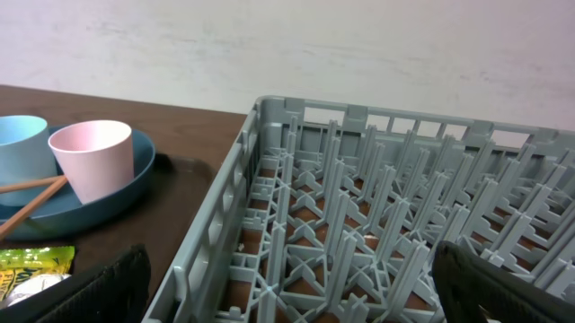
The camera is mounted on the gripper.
[request] On which side of the yellow-green snack wrapper at [24, 263], left or right as the camera sees it, should a brace go so it doesn't tip when the gripper pulls it sideways?
[reply] right
[request] From the wrist camera's view, which side of the light-blue cup at [27, 157] faces toward the gripper: right or left?
[reply] right
